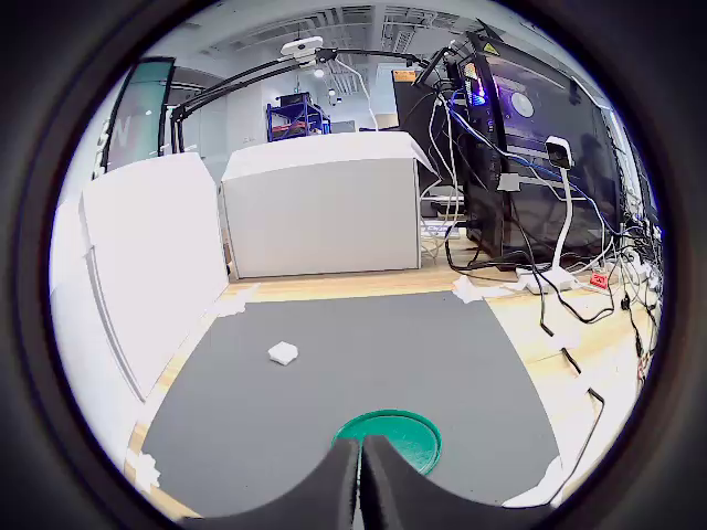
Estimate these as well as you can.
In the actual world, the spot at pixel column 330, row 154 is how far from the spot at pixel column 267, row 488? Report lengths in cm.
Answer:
Just about 47.7 cm.
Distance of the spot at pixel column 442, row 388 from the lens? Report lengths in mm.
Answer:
Around 264 mm.
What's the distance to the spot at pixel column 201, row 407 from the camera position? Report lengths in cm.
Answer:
It's 24.7 cm away.
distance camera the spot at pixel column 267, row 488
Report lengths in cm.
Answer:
Close to 16.2 cm.
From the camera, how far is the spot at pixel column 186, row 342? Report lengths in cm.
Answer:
36.5 cm from the camera.
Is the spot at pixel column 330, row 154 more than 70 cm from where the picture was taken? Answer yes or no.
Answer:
no
